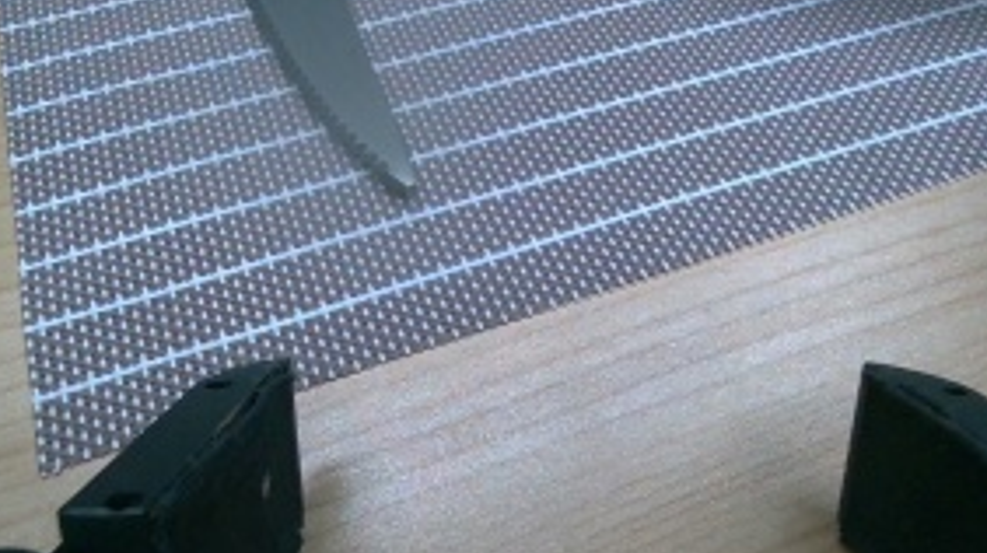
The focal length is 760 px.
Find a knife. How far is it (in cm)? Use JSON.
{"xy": [327, 50], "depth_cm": 14.5}
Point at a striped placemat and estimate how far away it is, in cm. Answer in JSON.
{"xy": [631, 117], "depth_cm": 13.9}
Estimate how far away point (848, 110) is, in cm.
14.0
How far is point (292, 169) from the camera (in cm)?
13.3
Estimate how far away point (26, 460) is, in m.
0.106
